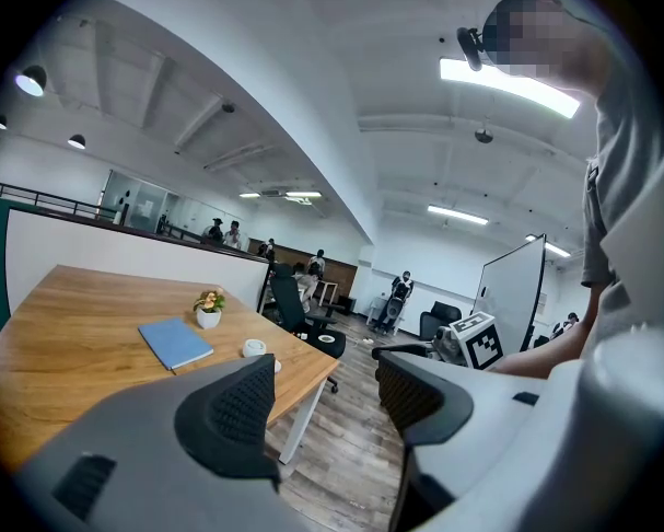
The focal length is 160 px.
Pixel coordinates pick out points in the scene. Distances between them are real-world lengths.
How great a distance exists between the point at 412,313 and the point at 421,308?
0.874 feet

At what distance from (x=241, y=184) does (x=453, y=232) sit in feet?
25.36

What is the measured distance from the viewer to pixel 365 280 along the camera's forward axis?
4.69 metres

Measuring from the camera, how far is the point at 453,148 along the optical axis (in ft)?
6.60

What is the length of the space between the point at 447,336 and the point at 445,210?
11.458 ft

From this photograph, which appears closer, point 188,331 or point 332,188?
point 188,331

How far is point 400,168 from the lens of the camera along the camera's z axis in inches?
117.61

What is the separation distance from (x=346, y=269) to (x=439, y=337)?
482.0 centimetres

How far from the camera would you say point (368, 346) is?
2.71m

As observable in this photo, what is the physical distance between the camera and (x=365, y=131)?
235.1cm

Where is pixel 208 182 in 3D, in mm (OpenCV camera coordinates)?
(-4636, -3217, 5004)

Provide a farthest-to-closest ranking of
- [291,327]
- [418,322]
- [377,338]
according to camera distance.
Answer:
[418,322] > [377,338] > [291,327]

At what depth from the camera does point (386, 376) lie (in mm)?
80

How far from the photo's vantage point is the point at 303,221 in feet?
18.45

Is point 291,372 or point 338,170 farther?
point 338,170

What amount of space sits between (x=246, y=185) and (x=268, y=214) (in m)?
1.53

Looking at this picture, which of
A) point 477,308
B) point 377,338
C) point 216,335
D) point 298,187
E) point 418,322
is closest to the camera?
point 216,335

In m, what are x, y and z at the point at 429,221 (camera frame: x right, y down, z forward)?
(2.619, -1.206, 4.046)

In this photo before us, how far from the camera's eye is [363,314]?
456.1 centimetres

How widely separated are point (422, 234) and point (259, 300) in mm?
4306

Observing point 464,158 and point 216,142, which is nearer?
point 464,158

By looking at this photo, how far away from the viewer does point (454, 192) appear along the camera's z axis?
2.93 m

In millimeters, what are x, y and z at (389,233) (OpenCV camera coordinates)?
(1642, -920, 4526)
